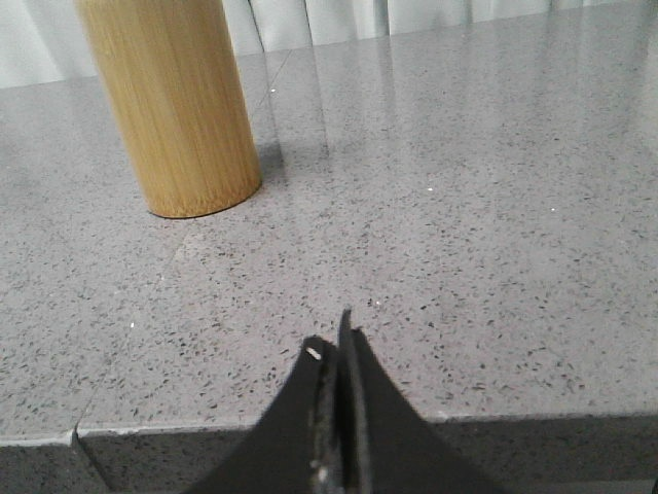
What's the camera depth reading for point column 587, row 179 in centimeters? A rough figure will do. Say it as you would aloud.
twenty-nine centimetres
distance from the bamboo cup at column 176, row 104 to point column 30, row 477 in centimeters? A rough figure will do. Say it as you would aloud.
nineteen centimetres
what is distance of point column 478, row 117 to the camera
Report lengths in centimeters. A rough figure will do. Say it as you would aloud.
forty centimetres
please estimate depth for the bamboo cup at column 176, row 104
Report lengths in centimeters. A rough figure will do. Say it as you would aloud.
twenty-nine centimetres
